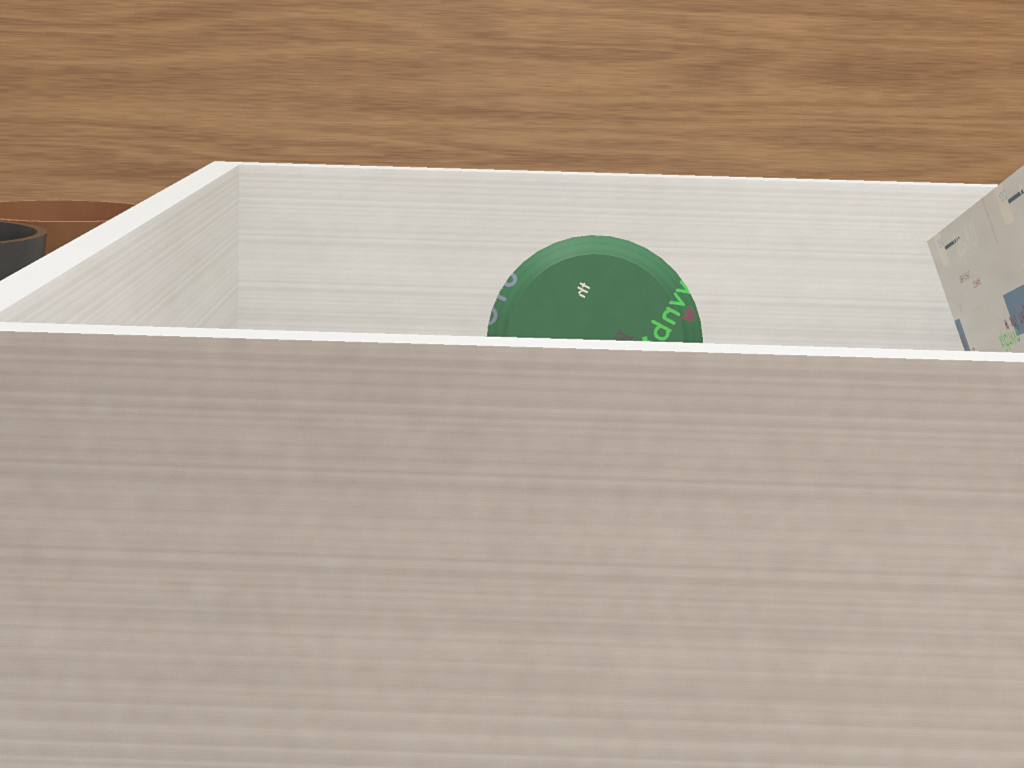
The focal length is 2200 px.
Q1. Tell me how far into the scene the spot at pixel [590, 326] sits, measured from the camera. I need it in cm.
A1. 61

Q2. Camera-to-spot at pixel [199, 320] range? I need it in cm.
A2. 73

Q3. Does the spot at pixel [215, 359] lie beyond 20 centimeters of the camera? Yes or no?
A3. Yes.

Q4. What's the depth of the spot at pixel [761, 439] in this frame? I need it in cm.
A4. 43

Q5. How far away from the viewer does the spot at pixel [581, 635] sit? I need it in cm.
A5. 44

Q6. is the spot at pixel [338, 151] behind the spot at pixel [17, 490] depth-wise
Yes or no?
A6. Yes.

